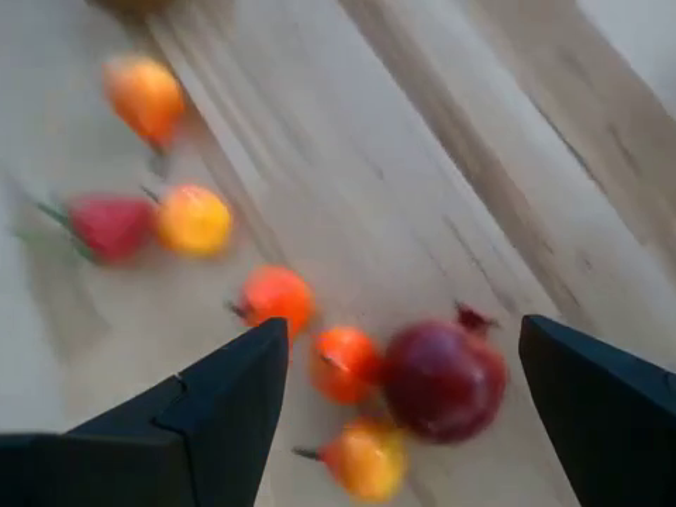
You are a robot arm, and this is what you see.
What's the camera depth reading for point <228, 117>? (Unit: inches) Digits only.
9.1

Which of point <324, 382> and point <248, 176> is at the front, depth-wise?
point <324, 382>

Is point <119, 171> more distant from the camera than 6 inches? True or false?
true

Which sits in front relative to the camera, point <444, 409> or point <310, 226>?
point <444, 409>

How far away from the viewer does point <475, 266> sit? (Unit: inches) Digits only.
7.8

